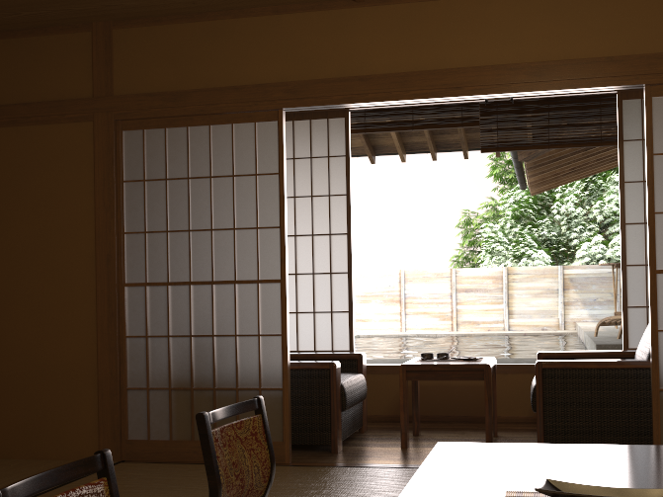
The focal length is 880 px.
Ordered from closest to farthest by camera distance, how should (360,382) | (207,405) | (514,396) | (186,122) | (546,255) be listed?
(186,122) → (360,382) → (514,396) → (207,405) → (546,255)

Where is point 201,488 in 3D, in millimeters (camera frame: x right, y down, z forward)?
(-625, 1153, 4186)

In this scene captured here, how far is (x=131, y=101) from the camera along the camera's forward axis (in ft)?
16.5

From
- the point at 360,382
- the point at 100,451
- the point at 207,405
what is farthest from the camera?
the point at 207,405

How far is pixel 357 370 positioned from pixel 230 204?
410cm

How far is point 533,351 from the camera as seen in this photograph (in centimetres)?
832

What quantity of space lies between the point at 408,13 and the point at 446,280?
26.0 ft

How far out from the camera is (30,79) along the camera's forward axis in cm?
520

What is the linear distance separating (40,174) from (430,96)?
2.30m

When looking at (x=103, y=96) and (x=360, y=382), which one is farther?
(x=360, y=382)

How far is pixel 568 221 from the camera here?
16620 mm

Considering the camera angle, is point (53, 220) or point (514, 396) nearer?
point (53, 220)

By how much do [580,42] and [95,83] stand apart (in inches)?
106

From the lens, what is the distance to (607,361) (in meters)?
4.68

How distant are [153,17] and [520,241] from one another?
11986 millimetres

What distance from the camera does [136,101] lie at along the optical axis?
501 cm

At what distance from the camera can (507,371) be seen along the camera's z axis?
20.0 ft

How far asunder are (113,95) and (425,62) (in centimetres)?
179

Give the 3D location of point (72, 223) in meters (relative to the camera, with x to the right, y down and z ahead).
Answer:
(-1.48, -0.14, 5.10)

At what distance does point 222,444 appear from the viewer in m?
2.92

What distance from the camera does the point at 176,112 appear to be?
4.96m

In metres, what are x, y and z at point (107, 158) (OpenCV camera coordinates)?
(-1.27, -0.51, 5.05)

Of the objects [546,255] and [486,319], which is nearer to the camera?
[486,319]
